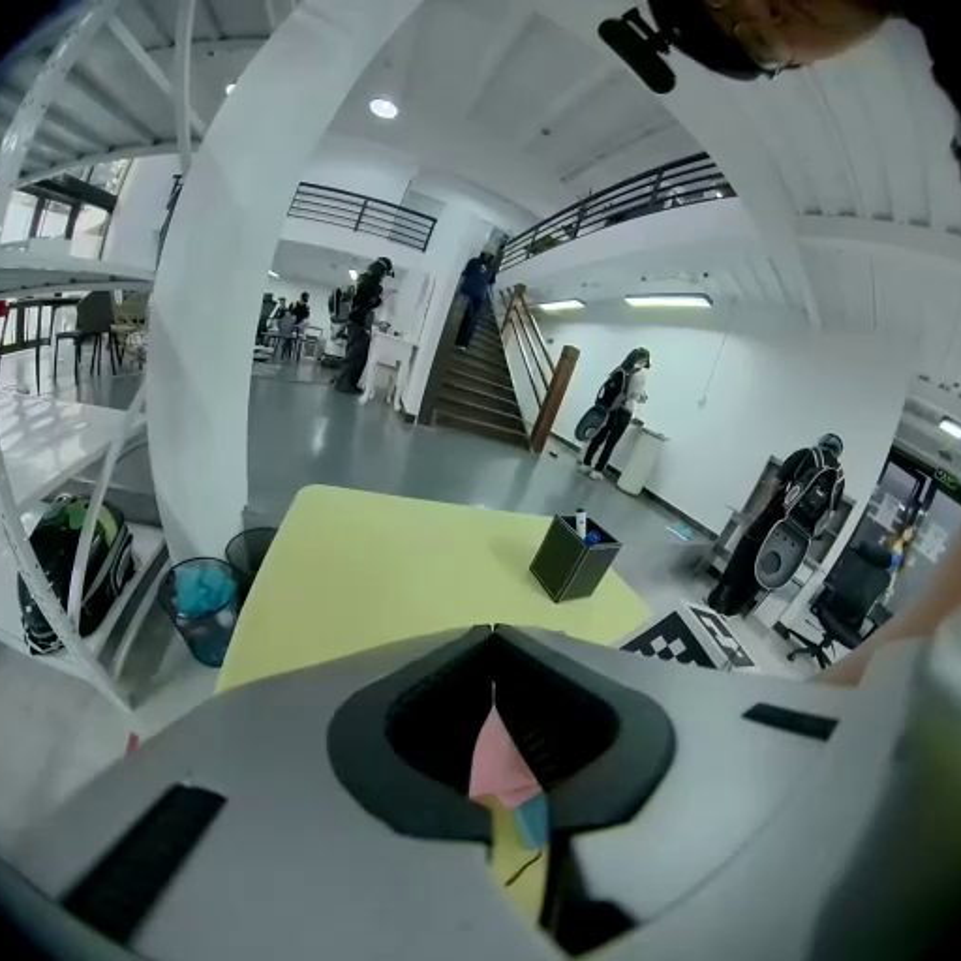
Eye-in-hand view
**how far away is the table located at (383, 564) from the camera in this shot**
38.4 cm

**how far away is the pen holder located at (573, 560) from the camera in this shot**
40.7 cm

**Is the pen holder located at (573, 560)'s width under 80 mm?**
Nope

